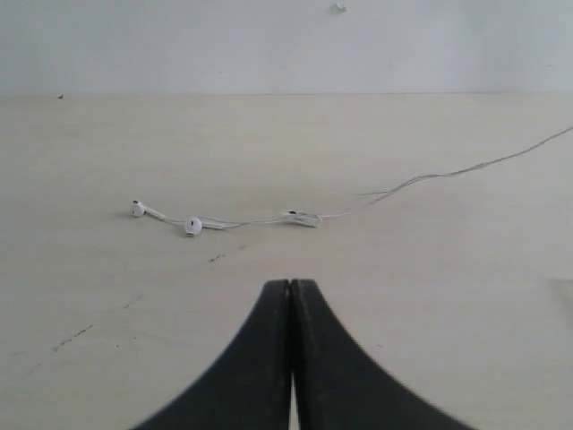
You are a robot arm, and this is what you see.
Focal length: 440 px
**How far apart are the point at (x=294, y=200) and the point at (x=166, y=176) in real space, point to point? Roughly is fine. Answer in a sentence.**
The distance from the point at (x=294, y=200) to the point at (x=166, y=176) is 144 millimeters.

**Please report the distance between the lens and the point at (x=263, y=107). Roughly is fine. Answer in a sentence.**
The point at (x=263, y=107) sits 634 millimeters from the camera.

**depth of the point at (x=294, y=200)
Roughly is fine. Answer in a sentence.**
The point at (x=294, y=200) sits 449 millimeters from the camera.

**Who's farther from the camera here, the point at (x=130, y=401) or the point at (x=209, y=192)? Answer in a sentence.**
Out of the point at (x=130, y=401) and the point at (x=209, y=192), the one further from the camera is the point at (x=209, y=192).

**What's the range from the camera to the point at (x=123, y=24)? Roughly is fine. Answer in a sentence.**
From the viewpoint of this photo, the point at (x=123, y=24) is 598 millimeters away.

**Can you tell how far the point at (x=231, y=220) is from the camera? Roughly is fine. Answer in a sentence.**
The depth of the point at (x=231, y=220) is 419 millimeters.

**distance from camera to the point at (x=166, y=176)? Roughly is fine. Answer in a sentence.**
In this image, the depth of the point at (x=166, y=176) is roughly 480 millimeters.

